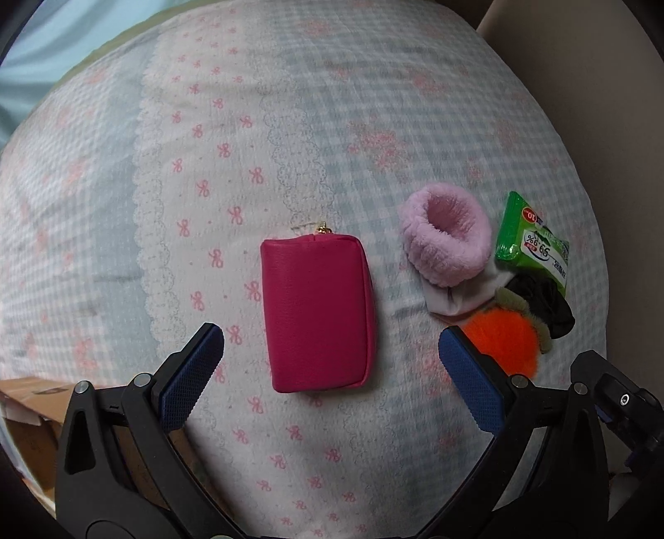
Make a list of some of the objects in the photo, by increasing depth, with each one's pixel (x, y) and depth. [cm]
- orange plush ball: [507, 336], 13.9 cm
- magenta leather pouch: [318, 304], 14.9 cm
- pink fluffy wristband: [446, 232], 16.9 cm
- green wet wipes pack: [524, 241], 17.7 cm
- light gray cloth: [460, 299], 17.7 cm

